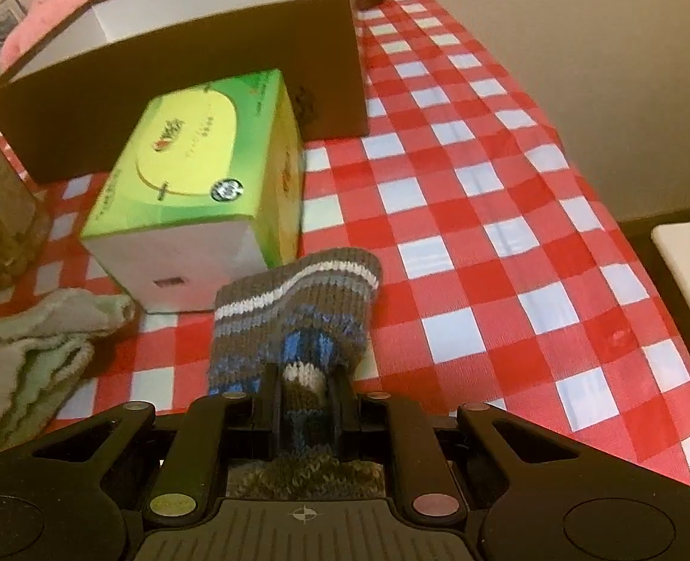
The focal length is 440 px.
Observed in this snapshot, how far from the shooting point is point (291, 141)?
278mm

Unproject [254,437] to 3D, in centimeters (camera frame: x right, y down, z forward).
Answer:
(-1.8, 3.2, 8.7)

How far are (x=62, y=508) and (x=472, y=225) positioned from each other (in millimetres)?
261

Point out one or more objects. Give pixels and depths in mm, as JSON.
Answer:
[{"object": "green tissue box", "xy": [197, 177], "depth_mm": 202}, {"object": "pale green cloth", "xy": [23, 363], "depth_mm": 197}, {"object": "striped knit sock", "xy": [299, 309], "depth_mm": 151}]

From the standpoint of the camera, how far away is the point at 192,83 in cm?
29.2

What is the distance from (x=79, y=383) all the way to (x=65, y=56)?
15.66 inches

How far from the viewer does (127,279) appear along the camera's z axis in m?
0.230

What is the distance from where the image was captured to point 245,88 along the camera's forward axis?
249 mm

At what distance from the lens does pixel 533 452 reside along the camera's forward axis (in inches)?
3.03

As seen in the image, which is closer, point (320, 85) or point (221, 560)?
point (221, 560)

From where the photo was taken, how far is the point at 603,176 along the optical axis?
952mm

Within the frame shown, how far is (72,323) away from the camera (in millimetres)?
210

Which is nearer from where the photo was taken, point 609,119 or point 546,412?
point 546,412

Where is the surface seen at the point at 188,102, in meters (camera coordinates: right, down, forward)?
(-0.095, -0.109, 0.250)

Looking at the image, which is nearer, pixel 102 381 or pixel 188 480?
pixel 188 480

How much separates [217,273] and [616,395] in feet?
0.700

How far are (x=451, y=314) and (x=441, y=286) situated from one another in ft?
0.064

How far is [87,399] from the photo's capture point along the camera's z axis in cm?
22.9
